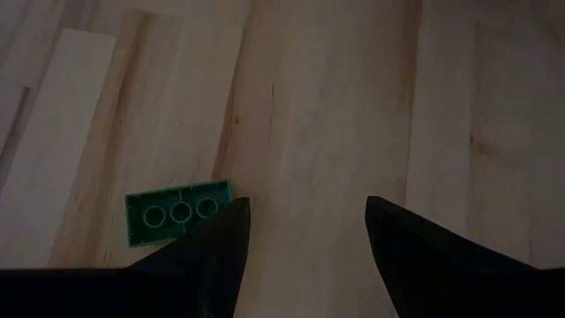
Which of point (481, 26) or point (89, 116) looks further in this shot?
point (481, 26)

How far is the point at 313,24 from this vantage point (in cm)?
22.6

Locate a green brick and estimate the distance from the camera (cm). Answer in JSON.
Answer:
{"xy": [178, 210], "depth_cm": 17.4}

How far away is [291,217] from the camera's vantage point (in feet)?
0.652

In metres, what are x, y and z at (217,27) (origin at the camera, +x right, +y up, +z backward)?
(-0.052, 0.104, -0.221)

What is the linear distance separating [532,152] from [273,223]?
0.205 metres

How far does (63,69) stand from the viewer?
209 mm

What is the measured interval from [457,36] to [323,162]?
0.155 meters

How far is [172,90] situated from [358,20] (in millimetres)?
156

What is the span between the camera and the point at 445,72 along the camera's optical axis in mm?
225

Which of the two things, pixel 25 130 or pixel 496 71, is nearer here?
pixel 25 130

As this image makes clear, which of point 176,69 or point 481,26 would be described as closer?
point 176,69

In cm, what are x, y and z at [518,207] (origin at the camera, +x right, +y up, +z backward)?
(17.3, -3.4, -20.9)

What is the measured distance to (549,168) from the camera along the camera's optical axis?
8.47 inches

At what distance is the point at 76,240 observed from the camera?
18.9 centimetres

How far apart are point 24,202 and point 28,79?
0.089 meters

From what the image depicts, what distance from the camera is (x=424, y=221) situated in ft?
0.269

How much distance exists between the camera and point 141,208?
0.173 meters
